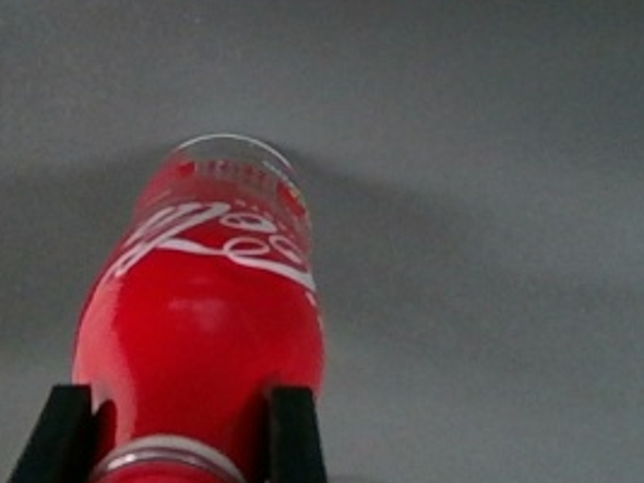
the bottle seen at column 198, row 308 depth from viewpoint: 16 cm
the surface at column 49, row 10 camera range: 27 cm
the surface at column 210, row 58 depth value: 28 cm
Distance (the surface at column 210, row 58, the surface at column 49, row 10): 5 cm
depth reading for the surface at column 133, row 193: 29 cm
